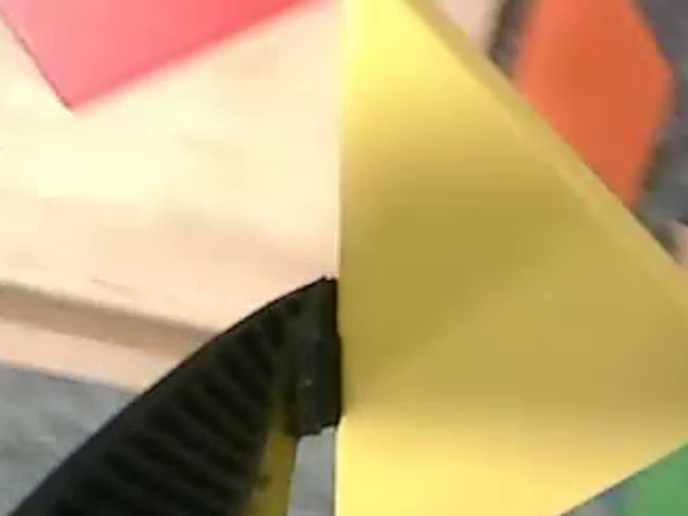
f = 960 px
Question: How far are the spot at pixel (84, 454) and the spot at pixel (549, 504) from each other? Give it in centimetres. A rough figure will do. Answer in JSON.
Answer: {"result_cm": 6}

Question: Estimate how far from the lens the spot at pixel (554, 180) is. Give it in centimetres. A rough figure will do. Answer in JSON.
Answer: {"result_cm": 10}

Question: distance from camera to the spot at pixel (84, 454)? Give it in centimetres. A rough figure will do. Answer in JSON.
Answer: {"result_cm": 10}

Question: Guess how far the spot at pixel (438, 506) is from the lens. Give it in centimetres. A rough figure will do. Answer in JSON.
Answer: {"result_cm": 13}

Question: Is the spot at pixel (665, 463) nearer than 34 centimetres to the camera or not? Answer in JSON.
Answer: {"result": true}

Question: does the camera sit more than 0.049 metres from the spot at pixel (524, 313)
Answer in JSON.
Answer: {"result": true}

